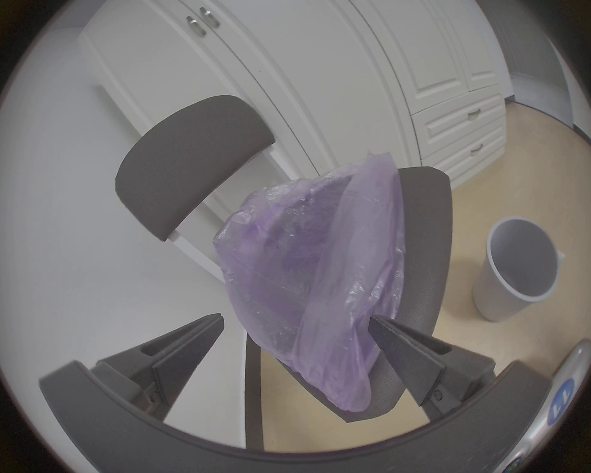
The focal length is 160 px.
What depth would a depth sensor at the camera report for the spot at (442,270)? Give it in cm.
About 13.5 cm.
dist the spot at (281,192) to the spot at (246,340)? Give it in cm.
About 66.2 cm.
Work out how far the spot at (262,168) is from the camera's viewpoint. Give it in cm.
About 48.9 cm.
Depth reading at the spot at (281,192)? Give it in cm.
About 32.7 cm.
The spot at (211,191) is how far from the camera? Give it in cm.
About 32.6 cm.
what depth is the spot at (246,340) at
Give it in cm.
About 62.7 cm.
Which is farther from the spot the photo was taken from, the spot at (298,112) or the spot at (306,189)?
The spot at (298,112).
